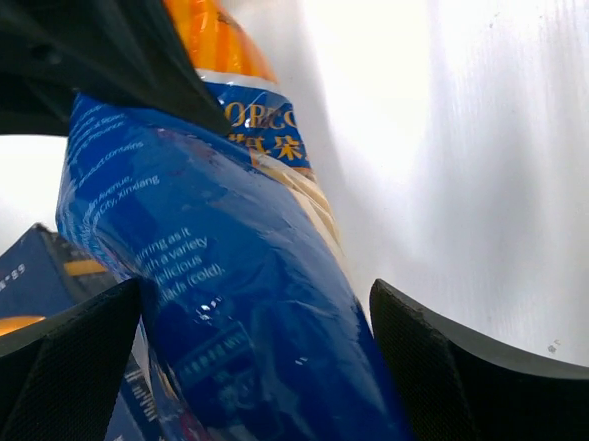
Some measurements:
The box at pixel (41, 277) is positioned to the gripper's left.
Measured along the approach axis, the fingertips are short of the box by 7 centimetres.
